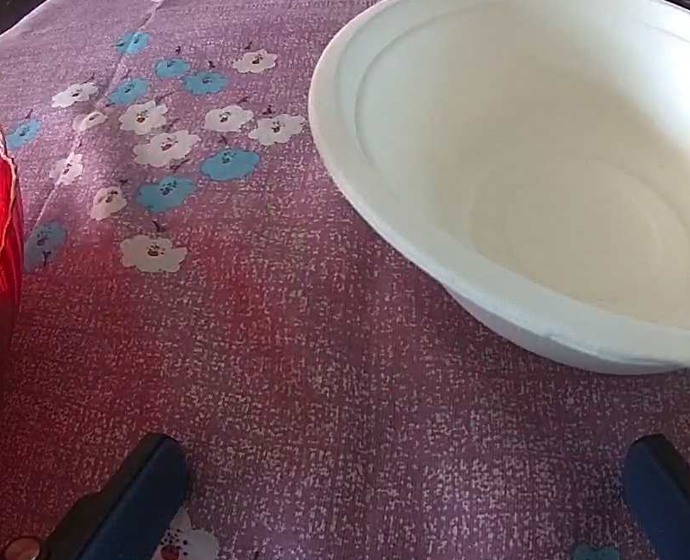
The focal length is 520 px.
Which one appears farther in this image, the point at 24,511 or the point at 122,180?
the point at 122,180

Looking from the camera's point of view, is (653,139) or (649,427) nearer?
(649,427)

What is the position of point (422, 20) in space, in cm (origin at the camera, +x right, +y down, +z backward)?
(2.1, -7.7, -13.9)

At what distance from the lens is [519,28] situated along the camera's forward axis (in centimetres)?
14.9

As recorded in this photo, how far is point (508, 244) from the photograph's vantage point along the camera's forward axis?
0.469ft

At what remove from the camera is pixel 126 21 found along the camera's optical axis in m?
0.278

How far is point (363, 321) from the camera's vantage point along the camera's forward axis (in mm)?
134

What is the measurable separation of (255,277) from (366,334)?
0.121ft

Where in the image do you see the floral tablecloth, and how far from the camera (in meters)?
(257, 324), 0.136 meters

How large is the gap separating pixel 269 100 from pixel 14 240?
12.1 centimetres

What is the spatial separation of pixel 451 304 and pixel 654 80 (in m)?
0.108

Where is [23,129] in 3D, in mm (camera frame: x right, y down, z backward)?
(-165, -75, -219)

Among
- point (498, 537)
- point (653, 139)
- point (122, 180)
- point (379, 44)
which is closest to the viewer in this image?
point (498, 537)

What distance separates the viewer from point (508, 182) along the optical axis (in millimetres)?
157

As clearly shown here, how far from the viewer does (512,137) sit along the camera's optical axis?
161 millimetres

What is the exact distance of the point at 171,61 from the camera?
23.6 centimetres

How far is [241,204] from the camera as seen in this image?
0.166 m
